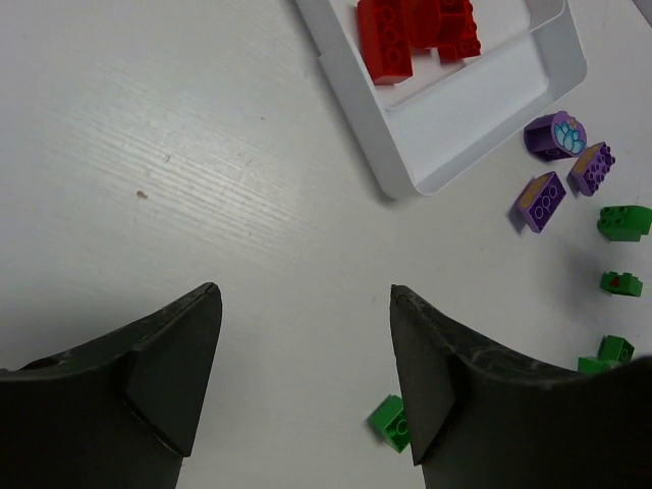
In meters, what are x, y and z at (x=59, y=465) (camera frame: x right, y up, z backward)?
(-0.041, -0.034, -0.062)

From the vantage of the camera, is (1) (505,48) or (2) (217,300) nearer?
(2) (217,300)

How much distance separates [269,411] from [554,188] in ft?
1.198

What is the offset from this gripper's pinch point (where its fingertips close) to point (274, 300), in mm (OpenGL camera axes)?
(-28, -22, -153)

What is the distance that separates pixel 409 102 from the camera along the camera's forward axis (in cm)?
35.1

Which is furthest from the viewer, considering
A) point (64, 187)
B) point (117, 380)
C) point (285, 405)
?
point (285, 405)

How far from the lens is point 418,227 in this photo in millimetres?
365

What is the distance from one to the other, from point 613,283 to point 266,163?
0.469 metres

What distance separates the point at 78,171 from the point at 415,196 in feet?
0.773

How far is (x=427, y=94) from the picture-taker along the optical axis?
0.361 m

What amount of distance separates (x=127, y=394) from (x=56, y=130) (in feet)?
0.723

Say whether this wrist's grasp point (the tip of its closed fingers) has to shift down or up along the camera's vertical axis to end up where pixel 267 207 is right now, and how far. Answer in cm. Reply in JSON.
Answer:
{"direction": "up", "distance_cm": 4.7}

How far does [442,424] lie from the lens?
3.33 inches

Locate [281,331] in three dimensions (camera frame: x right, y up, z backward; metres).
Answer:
(-0.028, -0.064, -0.307)

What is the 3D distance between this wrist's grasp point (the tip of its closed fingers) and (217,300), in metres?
0.032

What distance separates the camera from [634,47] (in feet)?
1.723

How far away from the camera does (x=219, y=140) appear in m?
0.279

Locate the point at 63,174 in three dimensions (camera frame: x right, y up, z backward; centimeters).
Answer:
(-15.3, 4.4, -23.8)

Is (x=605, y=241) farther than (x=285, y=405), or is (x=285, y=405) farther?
(x=605, y=241)

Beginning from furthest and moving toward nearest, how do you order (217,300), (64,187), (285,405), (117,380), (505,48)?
(505,48), (285,405), (64,187), (217,300), (117,380)

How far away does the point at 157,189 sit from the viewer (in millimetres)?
262

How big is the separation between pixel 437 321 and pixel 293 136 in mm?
232

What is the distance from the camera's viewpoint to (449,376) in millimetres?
79

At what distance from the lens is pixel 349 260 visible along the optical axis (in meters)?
0.333

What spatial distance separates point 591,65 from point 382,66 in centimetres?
34.4

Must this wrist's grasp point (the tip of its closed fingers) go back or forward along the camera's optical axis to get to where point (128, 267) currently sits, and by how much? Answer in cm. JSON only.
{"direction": "forward", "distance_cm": 10.7}

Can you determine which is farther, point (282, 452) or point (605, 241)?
point (605, 241)
